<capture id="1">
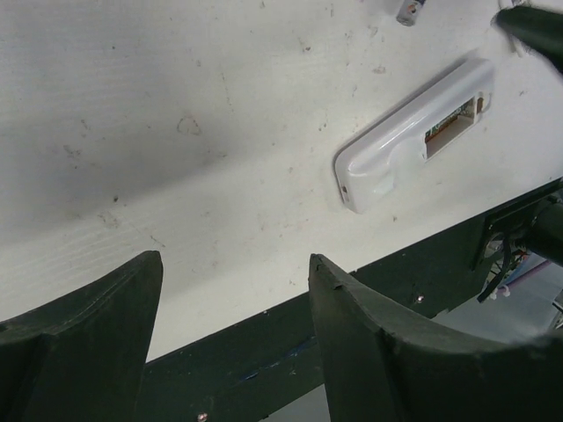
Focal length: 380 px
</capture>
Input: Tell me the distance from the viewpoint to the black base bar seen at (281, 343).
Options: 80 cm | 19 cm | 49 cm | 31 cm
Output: 31 cm
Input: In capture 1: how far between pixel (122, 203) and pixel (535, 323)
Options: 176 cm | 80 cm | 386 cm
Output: 80 cm
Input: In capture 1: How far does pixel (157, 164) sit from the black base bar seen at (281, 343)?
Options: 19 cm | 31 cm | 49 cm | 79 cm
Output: 19 cm
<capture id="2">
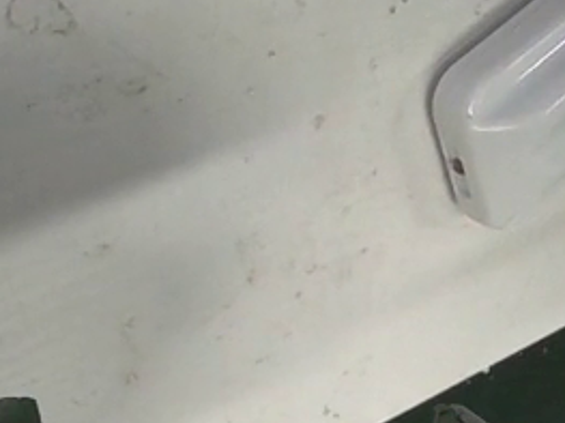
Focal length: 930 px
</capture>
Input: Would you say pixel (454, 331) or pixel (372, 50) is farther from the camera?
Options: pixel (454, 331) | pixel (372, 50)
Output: pixel (454, 331)
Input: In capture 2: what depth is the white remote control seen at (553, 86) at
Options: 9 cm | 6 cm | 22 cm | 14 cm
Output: 22 cm
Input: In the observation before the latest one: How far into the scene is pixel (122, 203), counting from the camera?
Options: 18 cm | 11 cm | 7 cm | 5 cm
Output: 18 cm
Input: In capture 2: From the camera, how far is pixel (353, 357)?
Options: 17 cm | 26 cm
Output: 26 cm
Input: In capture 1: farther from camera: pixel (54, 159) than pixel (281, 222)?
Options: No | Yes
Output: No
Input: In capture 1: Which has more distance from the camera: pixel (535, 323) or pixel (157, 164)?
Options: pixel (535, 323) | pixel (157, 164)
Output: pixel (535, 323)
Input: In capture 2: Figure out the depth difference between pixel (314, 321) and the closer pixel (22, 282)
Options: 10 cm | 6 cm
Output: 6 cm
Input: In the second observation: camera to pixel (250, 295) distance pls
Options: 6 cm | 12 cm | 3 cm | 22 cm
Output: 22 cm
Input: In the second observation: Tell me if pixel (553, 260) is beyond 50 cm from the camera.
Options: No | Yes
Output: No
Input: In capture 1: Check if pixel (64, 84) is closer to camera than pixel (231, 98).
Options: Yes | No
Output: Yes
